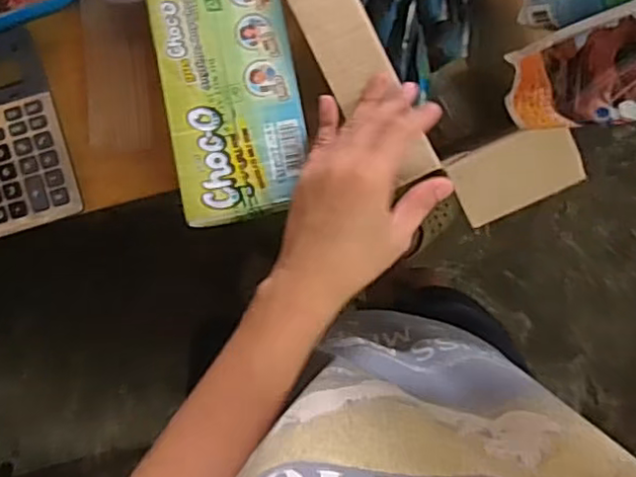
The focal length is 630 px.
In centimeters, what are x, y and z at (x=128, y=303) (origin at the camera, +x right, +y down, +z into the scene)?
(-42.5, 14.1, 138.5)

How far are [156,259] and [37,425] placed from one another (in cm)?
43.6

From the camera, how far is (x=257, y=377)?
1.362 ft

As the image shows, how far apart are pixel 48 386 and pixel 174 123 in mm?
1074

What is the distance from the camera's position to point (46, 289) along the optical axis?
1315 millimetres

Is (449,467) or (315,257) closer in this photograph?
(449,467)

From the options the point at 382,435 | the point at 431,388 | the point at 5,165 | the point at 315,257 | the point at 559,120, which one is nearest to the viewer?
the point at 559,120

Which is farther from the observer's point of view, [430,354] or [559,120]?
[430,354]

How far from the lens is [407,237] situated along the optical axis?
448mm

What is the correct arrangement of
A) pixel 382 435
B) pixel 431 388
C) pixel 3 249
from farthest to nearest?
pixel 3 249, pixel 431 388, pixel 382 435

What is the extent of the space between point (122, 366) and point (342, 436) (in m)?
1.125

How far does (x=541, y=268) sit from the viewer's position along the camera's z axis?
4.799 feet

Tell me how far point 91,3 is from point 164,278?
0.900 m

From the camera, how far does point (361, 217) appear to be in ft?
1.391

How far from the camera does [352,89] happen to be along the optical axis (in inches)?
18.75

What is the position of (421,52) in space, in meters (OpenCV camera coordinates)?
(0.078, -0.148, 0.502)

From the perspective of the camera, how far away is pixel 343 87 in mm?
475

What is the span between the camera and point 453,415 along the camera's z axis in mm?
442

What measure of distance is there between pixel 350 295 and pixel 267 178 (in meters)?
0.114

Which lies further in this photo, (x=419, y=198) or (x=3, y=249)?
(x=3, y=249)

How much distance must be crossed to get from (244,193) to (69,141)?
0.749 ft

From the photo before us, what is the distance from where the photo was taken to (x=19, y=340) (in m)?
1.299

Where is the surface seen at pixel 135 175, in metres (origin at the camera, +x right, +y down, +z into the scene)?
(-0.184, -0.064, 0.613)
